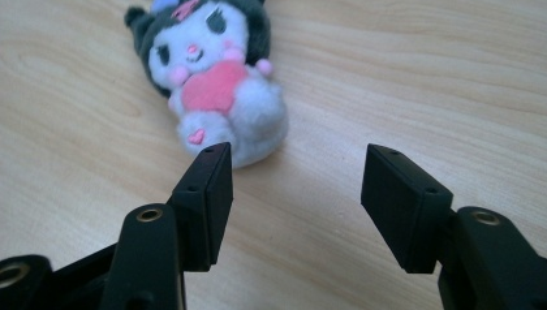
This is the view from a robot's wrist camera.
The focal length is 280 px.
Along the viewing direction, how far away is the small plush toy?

12.1 cm

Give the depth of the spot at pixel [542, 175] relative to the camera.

15.5 cm

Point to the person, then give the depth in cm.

Not in frame

